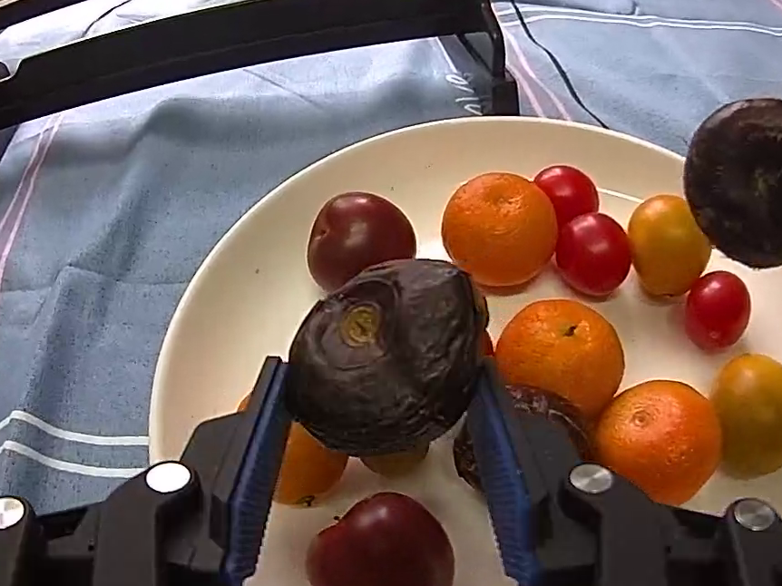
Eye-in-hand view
Tapping the white plate at 223,275 on its right edge sends it which way, away from the centre or toward the centre of the image?

away from the centre

If a marble started at the white plate at 223,275 and rolled straight toward the right edge of the photo, would it cross the photo's centre line?

yes

